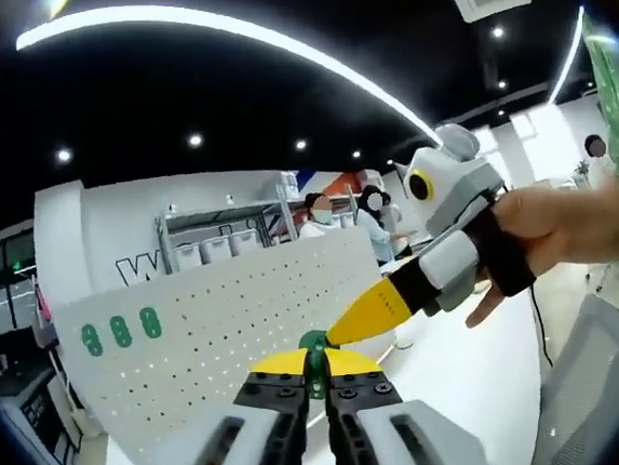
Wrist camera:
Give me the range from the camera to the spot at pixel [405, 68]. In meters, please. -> 2.32 meters
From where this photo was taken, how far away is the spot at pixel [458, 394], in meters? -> 0.28 meters
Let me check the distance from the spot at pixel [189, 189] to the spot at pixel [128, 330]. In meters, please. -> 2.90 meters
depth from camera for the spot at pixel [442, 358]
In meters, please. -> 0.42 meters
